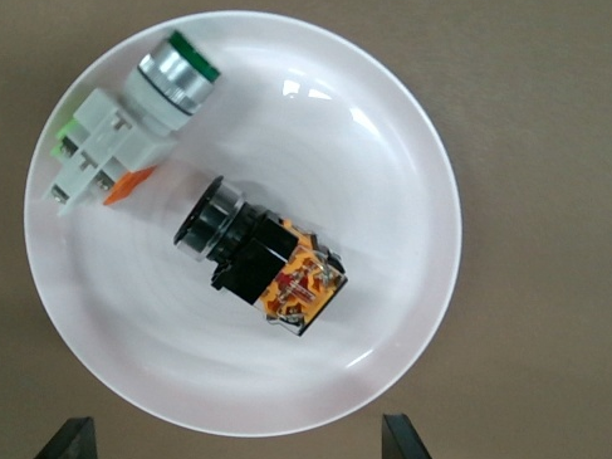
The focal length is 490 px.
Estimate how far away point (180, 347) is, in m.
0.238
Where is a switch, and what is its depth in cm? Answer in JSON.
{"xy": [122, 121], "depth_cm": 17.7}
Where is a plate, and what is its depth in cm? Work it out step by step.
Location: (381, 181)
Endpoints: (24, 224), (461, 224)
Span in pixels = 461 - 24 = 437 px
Physical span ~ 18.5 cm
Distance = focal length * physical span / span in pixels = 490 * 18.5 / 437 = 20.7 cm
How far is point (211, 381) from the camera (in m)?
0.240
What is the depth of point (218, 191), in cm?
19.0
